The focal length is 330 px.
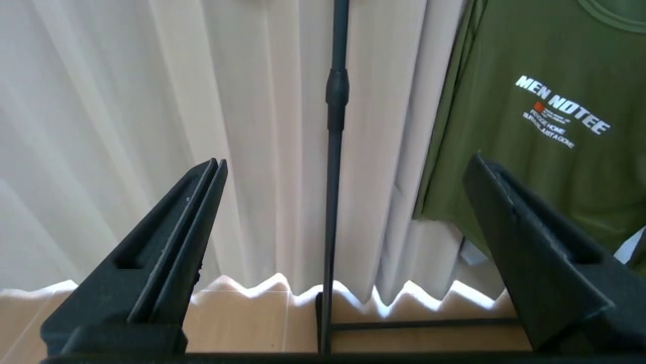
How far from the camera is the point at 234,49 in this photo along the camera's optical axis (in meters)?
0.64

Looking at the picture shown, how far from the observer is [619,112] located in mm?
496

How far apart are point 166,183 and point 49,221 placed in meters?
0.42

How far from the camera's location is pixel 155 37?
0.63 meters

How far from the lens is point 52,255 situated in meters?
1.06

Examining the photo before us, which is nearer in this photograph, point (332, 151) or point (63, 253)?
point (332, 151)

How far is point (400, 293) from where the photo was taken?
1226 mm

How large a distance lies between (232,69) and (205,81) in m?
0.07

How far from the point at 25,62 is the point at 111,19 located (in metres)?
0.22

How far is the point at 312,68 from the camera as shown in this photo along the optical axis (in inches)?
25.68

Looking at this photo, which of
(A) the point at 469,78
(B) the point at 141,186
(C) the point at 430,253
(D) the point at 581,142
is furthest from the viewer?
(C) the point at 430,253

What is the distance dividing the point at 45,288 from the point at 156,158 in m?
0.85

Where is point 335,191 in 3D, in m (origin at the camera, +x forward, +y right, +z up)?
(0.659, 0.027, -0.018)

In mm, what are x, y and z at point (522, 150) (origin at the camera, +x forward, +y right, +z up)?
(644, 395, 64)

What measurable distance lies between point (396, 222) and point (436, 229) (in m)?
0.15

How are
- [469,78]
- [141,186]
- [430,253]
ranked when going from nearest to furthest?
1. [469,78]
2. [141,186]
3. [430,253]

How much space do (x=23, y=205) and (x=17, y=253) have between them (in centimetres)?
26.3

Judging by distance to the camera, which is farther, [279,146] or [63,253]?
[63,253]

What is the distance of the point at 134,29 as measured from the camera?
616 millimetres

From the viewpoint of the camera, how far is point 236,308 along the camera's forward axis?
3.863 feet

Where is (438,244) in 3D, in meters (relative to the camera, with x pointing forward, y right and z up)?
(1.031, 0.366, -0.194)

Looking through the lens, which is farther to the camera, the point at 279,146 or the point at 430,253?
the point at 430,253

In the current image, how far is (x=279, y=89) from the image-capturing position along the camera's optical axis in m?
0.70
